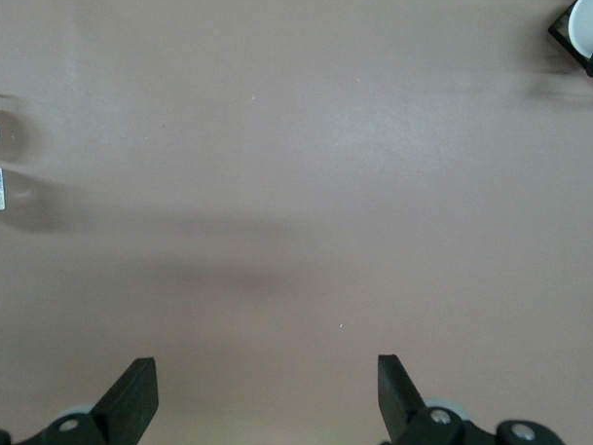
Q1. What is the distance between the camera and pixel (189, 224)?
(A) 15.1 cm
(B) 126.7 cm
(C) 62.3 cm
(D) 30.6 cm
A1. (C)

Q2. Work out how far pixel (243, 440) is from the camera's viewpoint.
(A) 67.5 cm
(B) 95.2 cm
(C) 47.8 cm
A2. (A)

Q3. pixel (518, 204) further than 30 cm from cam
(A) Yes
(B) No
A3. (A)

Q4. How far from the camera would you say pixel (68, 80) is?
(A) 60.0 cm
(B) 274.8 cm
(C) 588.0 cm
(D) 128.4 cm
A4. (A)

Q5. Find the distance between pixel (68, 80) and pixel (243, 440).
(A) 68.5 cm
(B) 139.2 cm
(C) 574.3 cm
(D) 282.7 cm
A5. (A)

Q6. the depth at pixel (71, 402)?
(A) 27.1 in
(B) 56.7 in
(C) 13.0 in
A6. (A)

